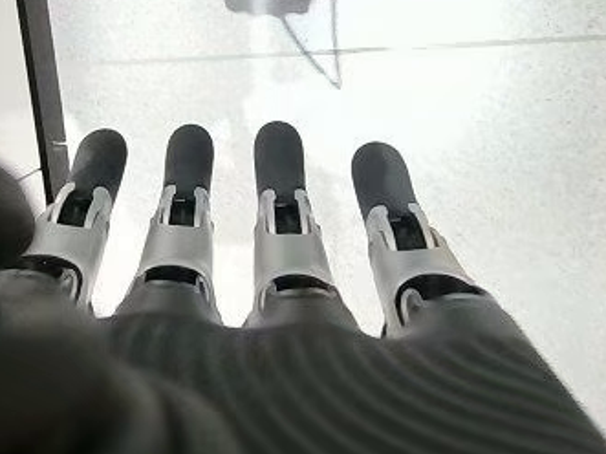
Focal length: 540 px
**Question:** Say the depth of the spot at column 508, row 114.
**Answer:** 58.5 cm

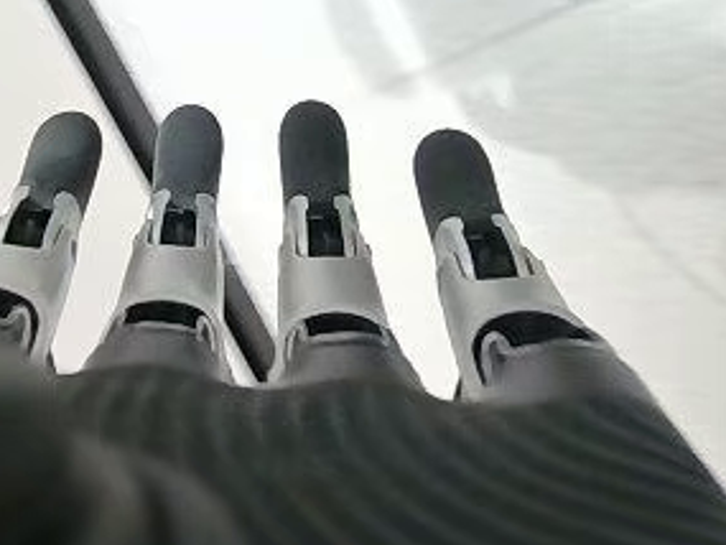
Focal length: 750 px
**Question:** Say the depth of the spot at column 548, row 11.
**Answer:** 57.2 cm

